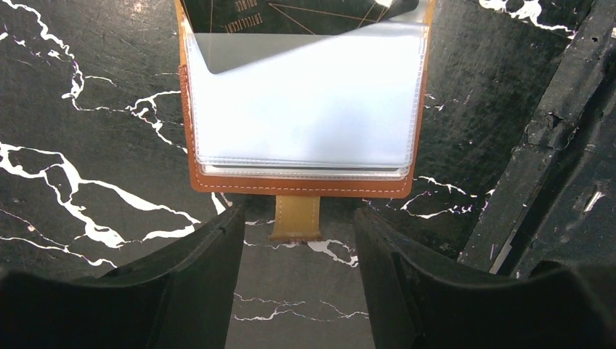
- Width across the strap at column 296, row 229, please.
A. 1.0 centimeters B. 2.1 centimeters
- B
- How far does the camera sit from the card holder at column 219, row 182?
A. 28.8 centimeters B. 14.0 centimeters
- B
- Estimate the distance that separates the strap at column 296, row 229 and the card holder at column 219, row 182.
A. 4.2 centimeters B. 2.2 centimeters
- A
